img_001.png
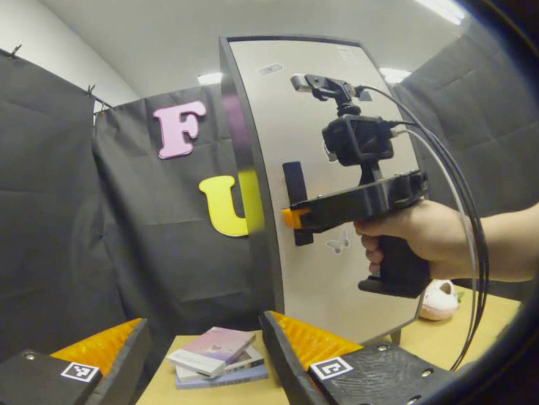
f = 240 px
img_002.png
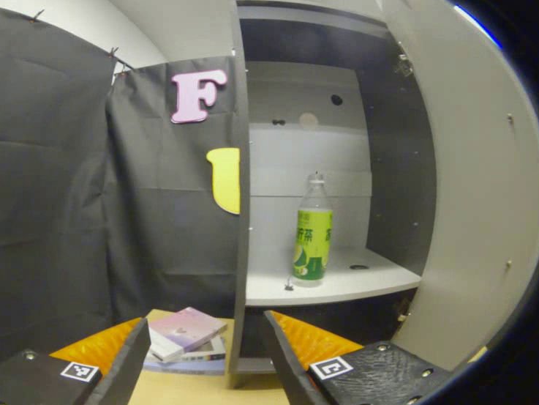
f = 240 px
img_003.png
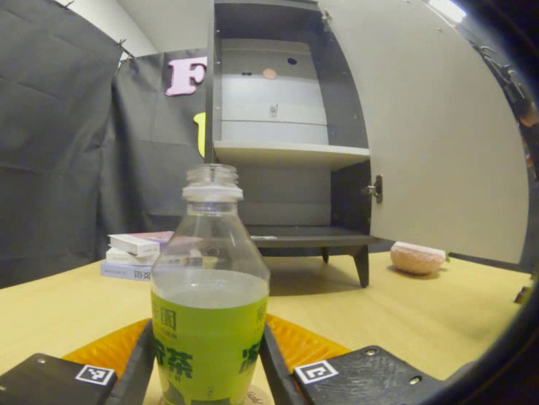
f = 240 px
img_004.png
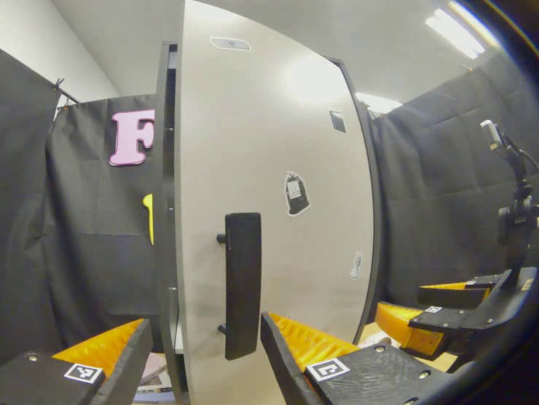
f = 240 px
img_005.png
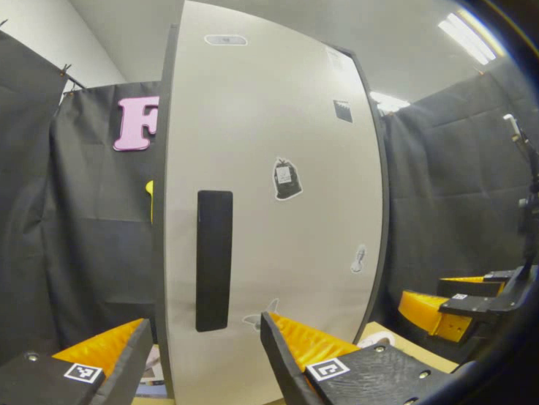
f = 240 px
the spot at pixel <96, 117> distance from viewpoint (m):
0.841
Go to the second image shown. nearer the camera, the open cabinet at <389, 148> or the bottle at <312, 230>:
bottle
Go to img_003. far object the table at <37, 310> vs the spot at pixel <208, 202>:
table at <37, 310>
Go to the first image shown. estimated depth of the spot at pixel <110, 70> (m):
1.642
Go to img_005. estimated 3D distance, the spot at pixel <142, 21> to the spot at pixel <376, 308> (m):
2.943
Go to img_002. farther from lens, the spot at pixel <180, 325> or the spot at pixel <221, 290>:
spot at pixel <221, 290>
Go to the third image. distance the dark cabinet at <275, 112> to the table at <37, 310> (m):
0.896
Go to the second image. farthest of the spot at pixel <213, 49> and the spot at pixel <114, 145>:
spot at pixel <213, 49>
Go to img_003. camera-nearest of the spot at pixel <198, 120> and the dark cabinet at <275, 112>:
dark cabinet at <275, 112>
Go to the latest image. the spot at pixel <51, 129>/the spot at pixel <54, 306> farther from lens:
spot at pixel <51, 129>
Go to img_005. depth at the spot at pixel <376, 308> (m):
0.901
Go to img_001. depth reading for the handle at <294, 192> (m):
0.380
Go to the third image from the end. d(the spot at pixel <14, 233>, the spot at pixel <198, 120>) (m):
1.042
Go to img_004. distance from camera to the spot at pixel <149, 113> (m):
0.972
